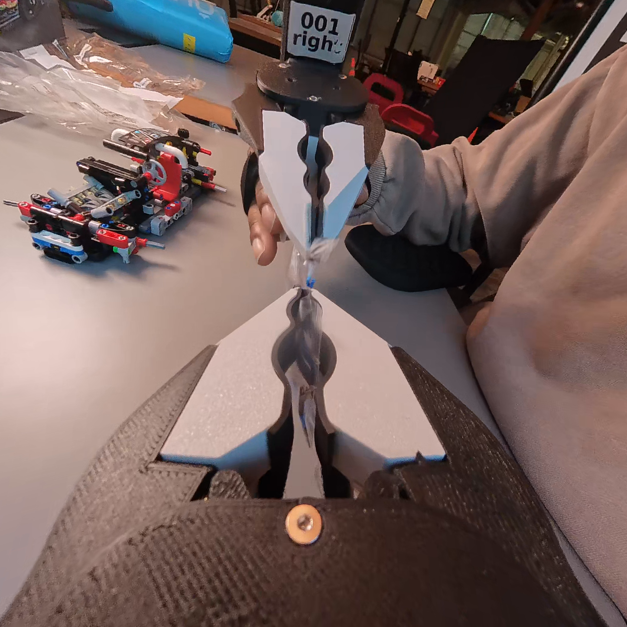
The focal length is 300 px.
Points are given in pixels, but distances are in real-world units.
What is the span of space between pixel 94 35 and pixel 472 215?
656 millimetres

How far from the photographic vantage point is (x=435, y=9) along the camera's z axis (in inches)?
197.31

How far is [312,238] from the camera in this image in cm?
14.4

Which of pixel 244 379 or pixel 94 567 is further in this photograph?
pixel 244 379

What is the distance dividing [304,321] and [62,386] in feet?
0.522

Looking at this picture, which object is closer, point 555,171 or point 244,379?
point 244,379

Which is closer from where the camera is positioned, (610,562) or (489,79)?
(610,562)

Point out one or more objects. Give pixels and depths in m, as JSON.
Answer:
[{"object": "grey counter", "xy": [46, 349], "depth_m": 0.186}, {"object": "bag", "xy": [306, 349], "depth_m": 0.122}, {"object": "model", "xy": [111, 202], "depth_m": 0.256}]

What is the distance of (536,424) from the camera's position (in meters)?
0.230

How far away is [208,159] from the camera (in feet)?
1.546

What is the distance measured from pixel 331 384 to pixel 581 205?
0.306 metres

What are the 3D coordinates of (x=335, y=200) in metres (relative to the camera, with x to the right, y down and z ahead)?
(0.010, -0.055, 0.147)

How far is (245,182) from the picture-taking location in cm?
19.8

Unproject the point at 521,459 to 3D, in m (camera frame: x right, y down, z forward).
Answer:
(0.156, 0.110, 0.228)

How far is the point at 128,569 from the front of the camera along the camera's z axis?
4.3 cm

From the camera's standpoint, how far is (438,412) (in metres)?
0.075

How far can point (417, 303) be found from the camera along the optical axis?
349 millimetres

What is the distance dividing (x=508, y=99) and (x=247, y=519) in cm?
524.6
